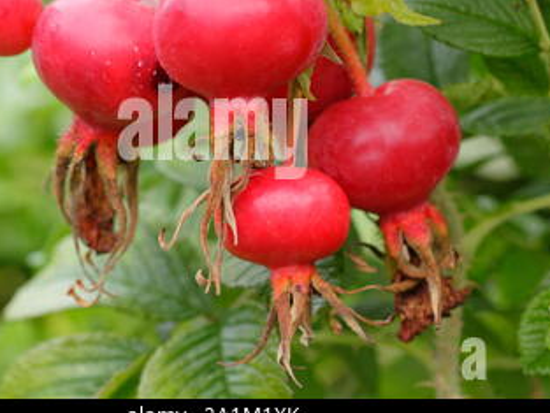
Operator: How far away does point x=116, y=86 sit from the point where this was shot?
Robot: ~12.8 in
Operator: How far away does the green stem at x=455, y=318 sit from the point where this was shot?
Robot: ~15.3 in
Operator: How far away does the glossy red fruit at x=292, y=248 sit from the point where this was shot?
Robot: ~12.8 in
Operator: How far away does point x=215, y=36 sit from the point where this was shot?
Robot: ~12.2 in
